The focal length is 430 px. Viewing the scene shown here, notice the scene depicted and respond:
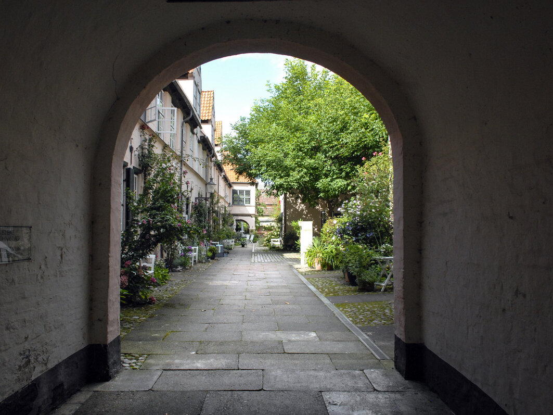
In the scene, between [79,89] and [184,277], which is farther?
[184,277]

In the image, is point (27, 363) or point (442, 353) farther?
point (442, 353)

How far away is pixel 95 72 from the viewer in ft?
11.4

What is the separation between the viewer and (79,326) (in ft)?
12.0

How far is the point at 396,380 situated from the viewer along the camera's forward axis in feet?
12.7

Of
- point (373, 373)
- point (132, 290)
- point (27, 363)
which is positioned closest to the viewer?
point (27, 363)

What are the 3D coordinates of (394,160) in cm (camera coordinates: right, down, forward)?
(117, -47, 431)

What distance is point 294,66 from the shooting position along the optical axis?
26146 mm

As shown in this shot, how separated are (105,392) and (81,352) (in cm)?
42

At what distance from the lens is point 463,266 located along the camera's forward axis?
3.15 metres

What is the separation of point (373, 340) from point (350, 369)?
3.99 feet

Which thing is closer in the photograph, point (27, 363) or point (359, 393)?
point (27, 363)

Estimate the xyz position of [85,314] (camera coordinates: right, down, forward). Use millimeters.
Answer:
(-1708, 951, 3757)

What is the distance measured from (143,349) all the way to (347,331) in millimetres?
2614

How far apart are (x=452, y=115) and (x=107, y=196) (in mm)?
3031

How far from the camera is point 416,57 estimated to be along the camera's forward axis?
3389 millimetres

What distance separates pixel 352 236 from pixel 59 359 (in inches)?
354

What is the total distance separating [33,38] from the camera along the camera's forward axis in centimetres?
256

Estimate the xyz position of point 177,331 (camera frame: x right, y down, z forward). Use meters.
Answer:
(-1.30, 1.62, 5.55)

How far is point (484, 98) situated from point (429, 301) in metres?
1.87

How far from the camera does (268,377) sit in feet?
12.8

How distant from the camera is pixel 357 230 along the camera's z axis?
37.2ft

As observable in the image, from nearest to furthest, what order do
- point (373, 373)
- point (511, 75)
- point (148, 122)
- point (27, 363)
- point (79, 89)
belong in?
point (511, 75)
point (27, 363)
point (79, 89)
point (373, 373)
point (148, 122)
